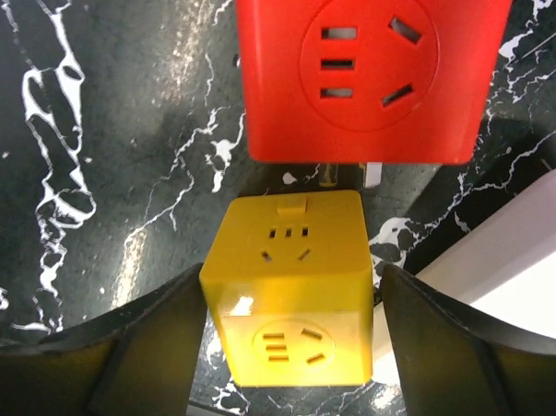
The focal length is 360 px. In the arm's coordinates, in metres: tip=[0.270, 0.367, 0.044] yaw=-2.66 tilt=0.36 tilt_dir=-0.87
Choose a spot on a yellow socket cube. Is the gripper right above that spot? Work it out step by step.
Yellow socket cube: at (288, 271)
Where the gripper would land: (294, 271)
Offset right in the picture ≈ 0.000 m
Offset up in the picture ≈ 0.018 m
Picture right, in the arm's axes = (cos(yaw), sin(yaw)) = (cos(-2.66), sin(-2.66)) = (-0.886, -0.463)
Picture up, in the arm's axes = (-sin(yaw), cos(yaw)) = (0.463, -0.886)
Move = offset right × picture right + offset up × picture up = 0.000 × (-0.886, -0.463) + 0.018 × (0.463, -0.886) = (0.008, -0.016) m
Target = tip + move = (0.270, 0.367) + (0.008, -0.016) = (0.278, 0.351) m
Distance to move = √(0.008² + (-0.016)²) = 0.018 m
Lined up (within 0.02 m)? 0.018 < 0.02, so yes
